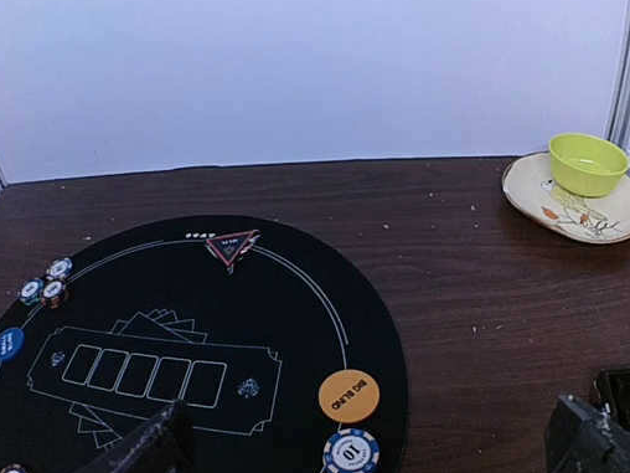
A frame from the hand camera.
The chip located at (352, 448) — left of the gripper or not? Reply YES or NO. Answer: YES
In the wrist-mounted camera's picture, how far above or below the tool's aim does the chip located at (352, 448) appear? Give it in inches. Answer: You need 7.2 inches down.
What's the along-axis gap between the gripper tips and the chip located at (352, 448)? Give it in inches. Answer: 4.5 inches in the pointing direction.
